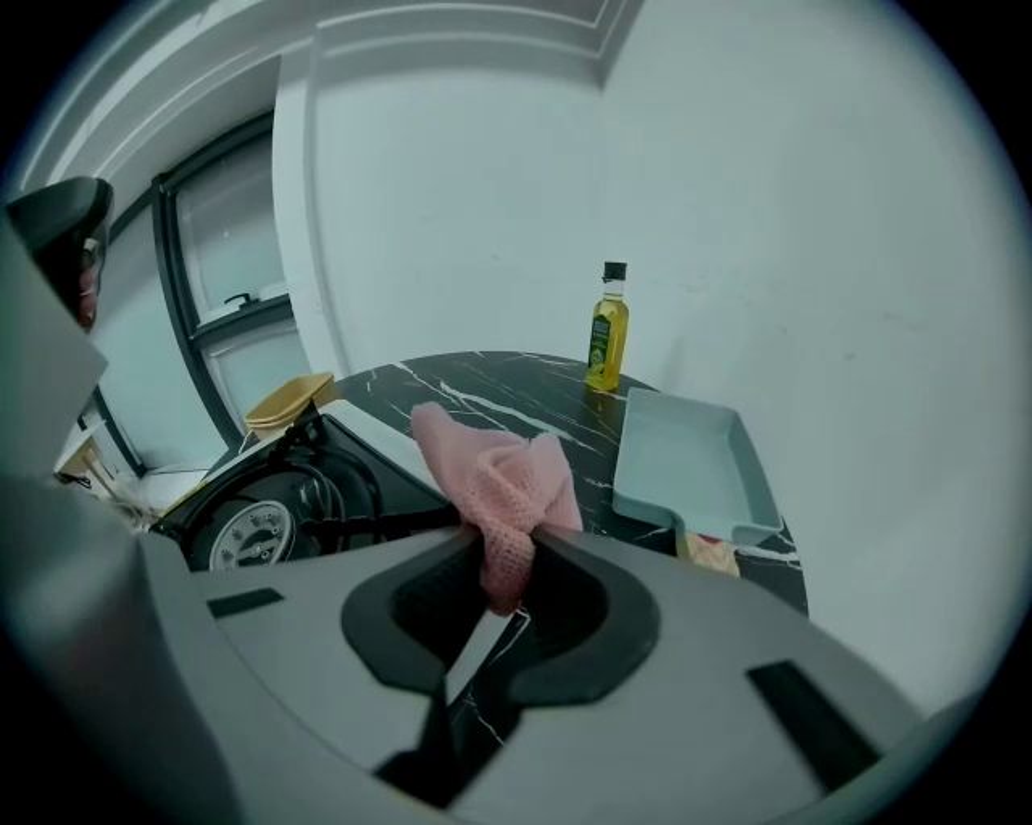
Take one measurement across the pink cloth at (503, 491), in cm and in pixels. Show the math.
Actual size ≈ 5.2 cm
Edge pixels: (458, 512), (566, 462)
Size in the image = √((566 − 458)² + (512 − 462)²) = 119 px
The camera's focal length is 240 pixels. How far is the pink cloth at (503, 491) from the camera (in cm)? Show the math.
Distance from the camera = focal length × actual size ÷ size in the image = 240 × 5.2 ÷ 119 = 10.5 cm
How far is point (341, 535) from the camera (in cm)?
9.7
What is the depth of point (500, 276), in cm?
73.3
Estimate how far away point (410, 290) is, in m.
0.694
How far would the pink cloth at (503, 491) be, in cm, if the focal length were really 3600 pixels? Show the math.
Distance from the camera = focal length × actual size ÷ size in the image = 3600 × 5.2 ÷ 119 = 157.3 cm
